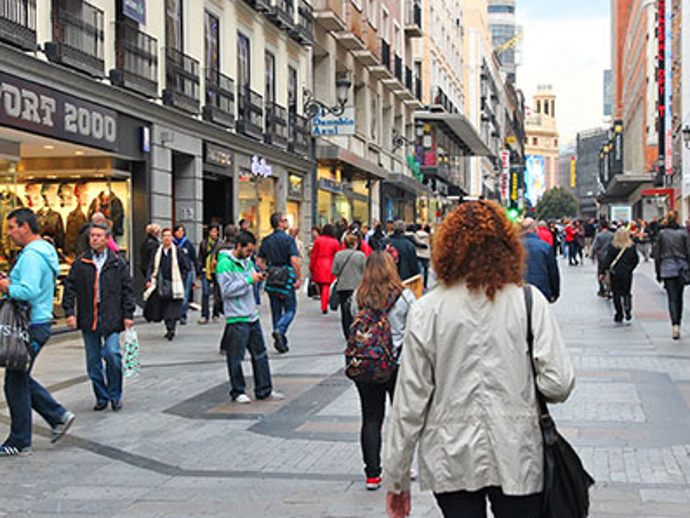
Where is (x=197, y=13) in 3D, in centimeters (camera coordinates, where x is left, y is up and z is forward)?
(318, 529, 2252)

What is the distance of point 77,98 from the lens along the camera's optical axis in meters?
17.1

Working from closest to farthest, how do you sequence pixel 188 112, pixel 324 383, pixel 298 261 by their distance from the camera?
pixel 324 383 → pixel 298 261 → pixel 188 112

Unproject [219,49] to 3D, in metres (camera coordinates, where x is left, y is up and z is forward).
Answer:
(2.90, 4.86, 24.29)

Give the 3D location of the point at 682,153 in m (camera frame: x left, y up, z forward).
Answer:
(-19.33, 6.03, 60.54)

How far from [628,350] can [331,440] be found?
6.60 m

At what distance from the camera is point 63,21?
16354 mm

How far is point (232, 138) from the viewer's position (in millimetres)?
25211

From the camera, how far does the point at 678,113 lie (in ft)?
203

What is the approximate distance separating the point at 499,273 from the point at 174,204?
19886 millimetres

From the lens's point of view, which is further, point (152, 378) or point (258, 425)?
point (152, 378)

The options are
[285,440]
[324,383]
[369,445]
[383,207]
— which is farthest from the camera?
[383,207]

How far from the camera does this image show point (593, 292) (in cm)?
2540

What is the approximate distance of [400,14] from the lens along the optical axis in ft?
153

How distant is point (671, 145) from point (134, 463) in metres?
63.1

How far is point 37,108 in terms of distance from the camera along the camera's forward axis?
51.1 feet

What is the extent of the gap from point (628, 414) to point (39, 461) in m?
4.82

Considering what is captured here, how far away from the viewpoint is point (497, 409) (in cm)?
337

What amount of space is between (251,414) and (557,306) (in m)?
12.8

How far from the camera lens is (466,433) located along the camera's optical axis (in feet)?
11.1

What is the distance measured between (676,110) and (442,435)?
63391 millimetres

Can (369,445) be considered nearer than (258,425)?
Yes

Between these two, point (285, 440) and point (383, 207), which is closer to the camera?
point (285, 440)
